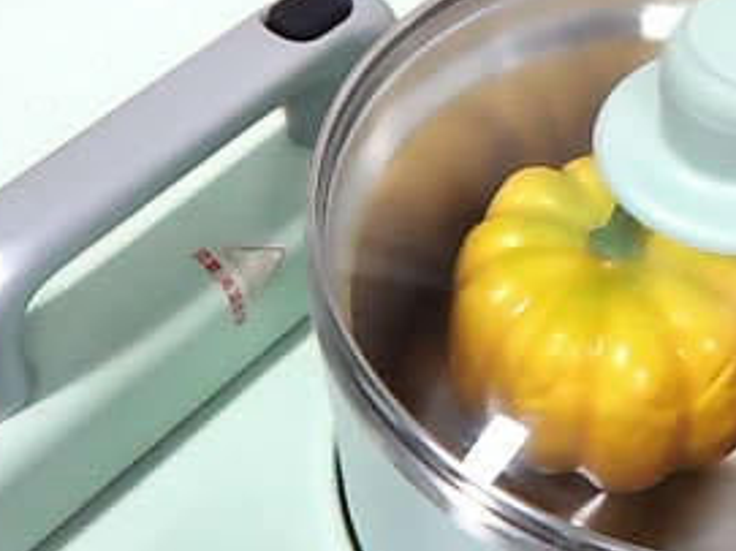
<question>Please report the distance between the lens and the pumpkin seen at 612,337. (in millimetres) Reply in plain English.</question>
<answer>About 266 millimeters.</answer>
<question>Give me the range from the camera to the spot at 473,109. (in millimetres) Reply in plain English.</question>
<answer>287 millimeters or so.</answer>
<question>Hey, which is nearer the camera, the spot at 129,52 or the spot at 509,378? Reply in plain English.</question>
<answer>The spot at 509,378, I think.</answer>
